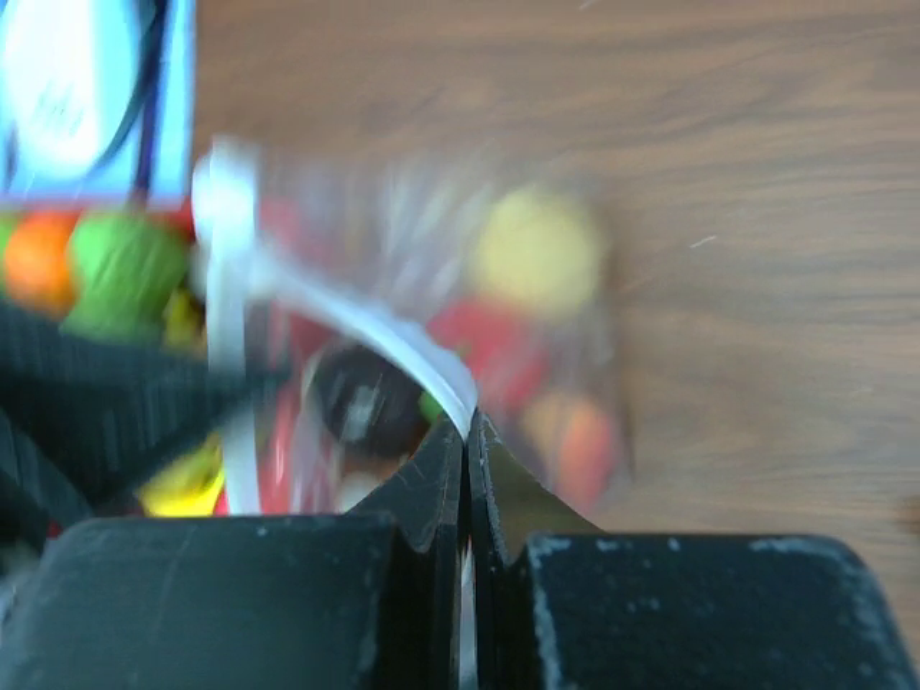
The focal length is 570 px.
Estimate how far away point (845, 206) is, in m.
0.307
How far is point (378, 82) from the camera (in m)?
0.419
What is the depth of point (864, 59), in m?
0.298
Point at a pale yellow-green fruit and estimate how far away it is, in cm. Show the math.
Pixel: (538, 252)
Edges: (484, 229), (600, 276)
Span in pixels = sqrt((600 - 484)^2 + (276 - 229)^2) = 125 px
True span: about 8.7 cm
Distance = focal length * true span / span in pixels = 570 * 8.7 / 125 = 39.7 cm
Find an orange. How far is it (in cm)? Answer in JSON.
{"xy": [36, 272], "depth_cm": 43.1}
